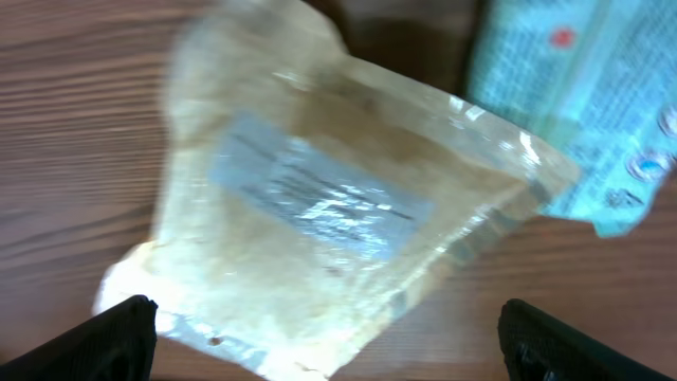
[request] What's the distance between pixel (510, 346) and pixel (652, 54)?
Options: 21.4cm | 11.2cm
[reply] 11.2cm
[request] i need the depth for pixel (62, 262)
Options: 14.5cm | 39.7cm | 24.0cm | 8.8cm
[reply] 24.0cm
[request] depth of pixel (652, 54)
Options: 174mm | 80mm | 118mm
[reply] 118mm
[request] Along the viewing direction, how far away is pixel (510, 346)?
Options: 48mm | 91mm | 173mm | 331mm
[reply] 91mm
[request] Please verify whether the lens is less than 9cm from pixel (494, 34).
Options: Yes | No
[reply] No
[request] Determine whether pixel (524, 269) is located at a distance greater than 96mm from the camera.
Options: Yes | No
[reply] Yes
